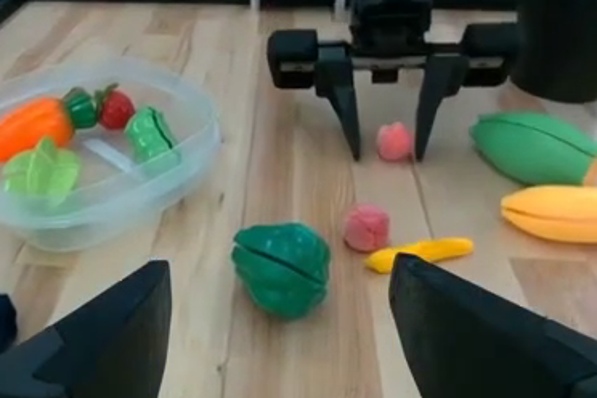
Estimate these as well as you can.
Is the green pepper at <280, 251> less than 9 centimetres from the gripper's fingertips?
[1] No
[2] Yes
[1] No
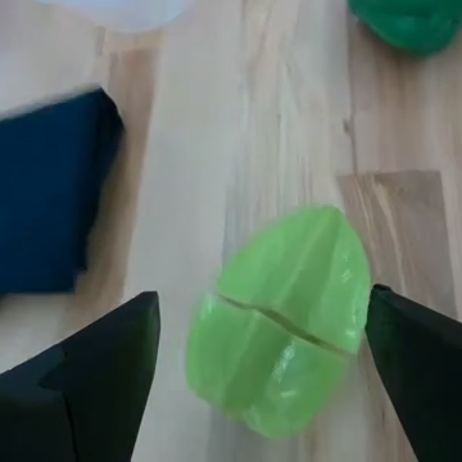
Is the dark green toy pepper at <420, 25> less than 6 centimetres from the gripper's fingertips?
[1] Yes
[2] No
[2] No
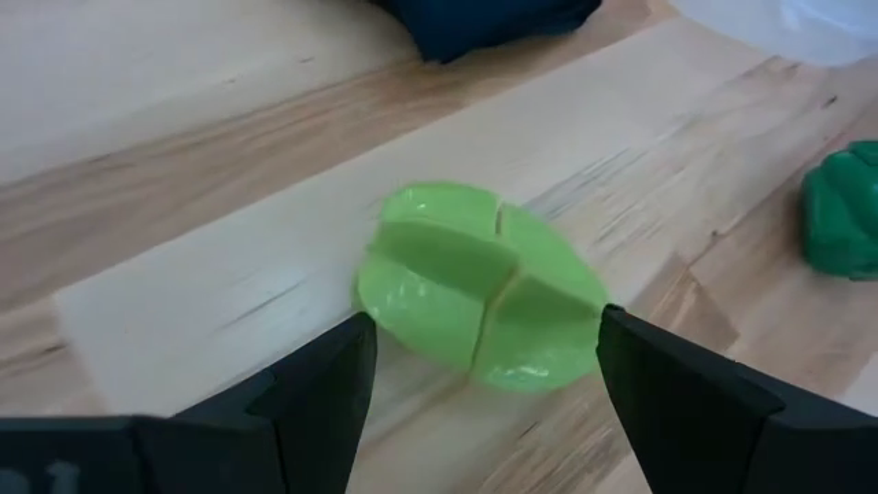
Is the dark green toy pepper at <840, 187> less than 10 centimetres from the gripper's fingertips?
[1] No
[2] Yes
[1] No
